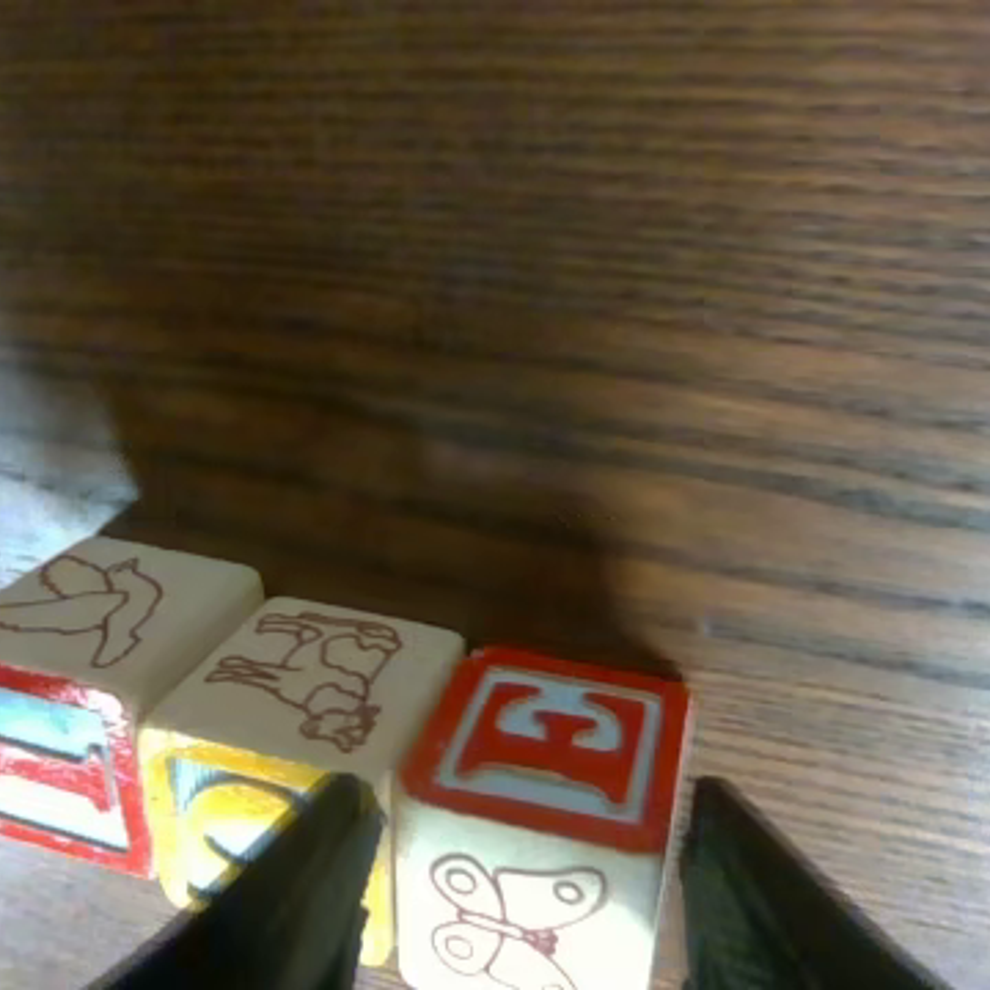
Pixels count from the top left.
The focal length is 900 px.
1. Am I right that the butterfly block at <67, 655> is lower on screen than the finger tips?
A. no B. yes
A
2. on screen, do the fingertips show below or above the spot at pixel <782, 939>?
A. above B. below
A
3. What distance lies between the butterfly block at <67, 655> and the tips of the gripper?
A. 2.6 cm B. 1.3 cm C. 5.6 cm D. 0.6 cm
C
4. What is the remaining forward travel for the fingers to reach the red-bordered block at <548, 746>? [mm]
6 mm
